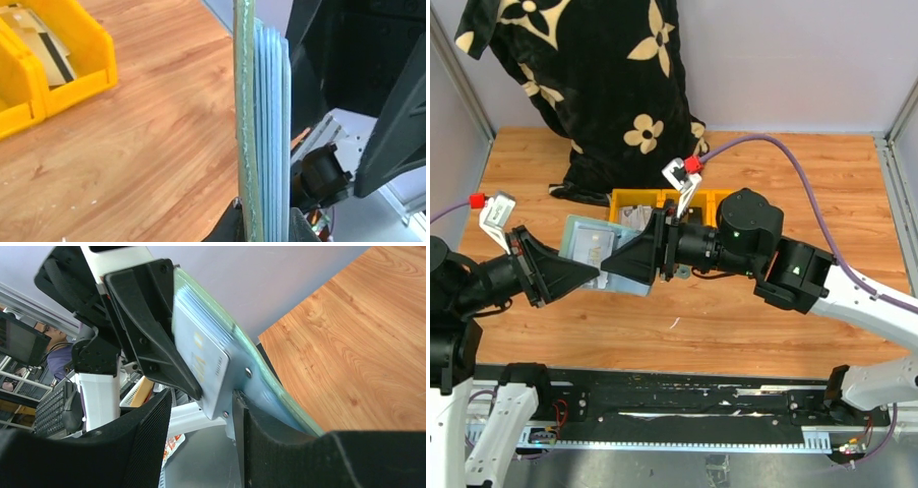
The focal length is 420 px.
Question: what depth is the wooden table at x=127, y=163 at
Answer: Approx. 584 mm.

Question: what depth is pixel x=133, y=132 at
Answer: Approx. 620 mm.

Question: what depth is the small sage-green folding card holder at x=245, y=105 at
Answer: Approx. 104 mm.

Question: what depth is pixel x=128, y=51 at
Answer: Approx. 705 mm.

Question: what depth is pixel x=253, y=184 at
Answer: Approx. 103 mm.

Question: what depth is pixel x=188, y=135 at
Answer: Approx. 675 mm.

Question: whats closer to the camera pixel x=276, y=162 or pixel x=110, y=190
Answer: Pixel x=276, y=162.

Question: Find the distance between pixel x=25, y=211 and the camera.
Answer: Approx. 481 mm.

